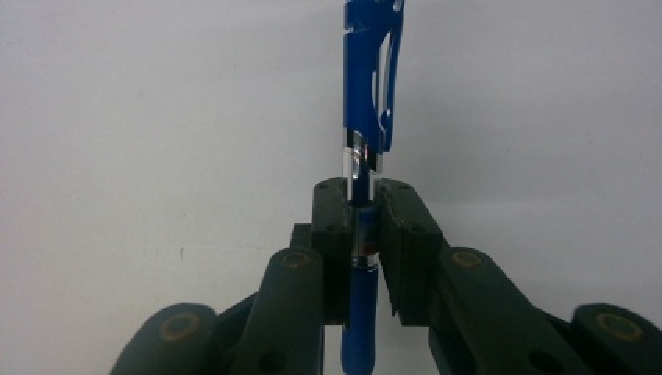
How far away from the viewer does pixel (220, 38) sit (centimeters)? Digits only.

15.7

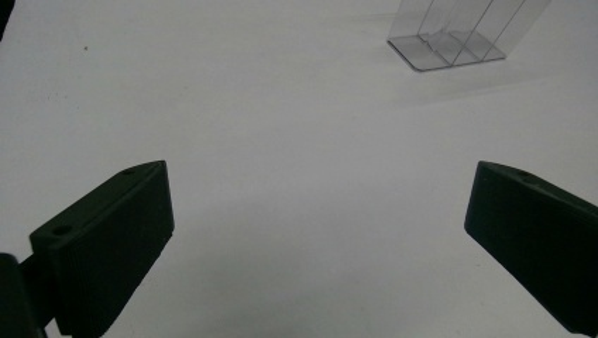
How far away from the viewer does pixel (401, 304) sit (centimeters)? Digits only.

16.2

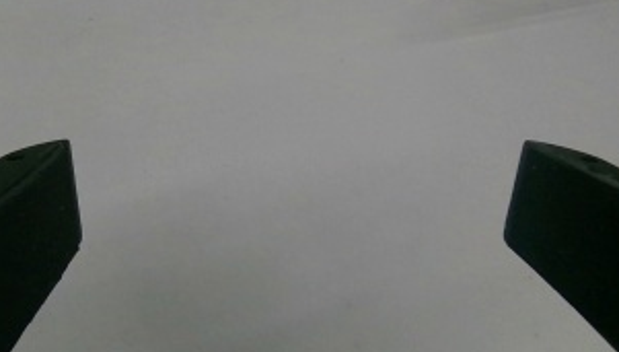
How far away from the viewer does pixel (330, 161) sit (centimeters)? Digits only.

20.0

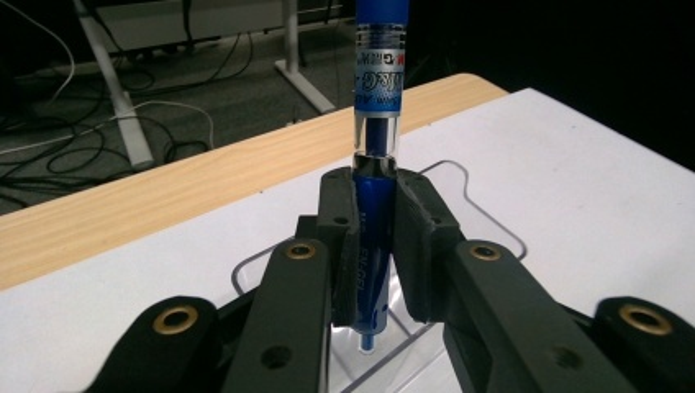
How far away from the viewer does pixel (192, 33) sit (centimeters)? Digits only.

147.1

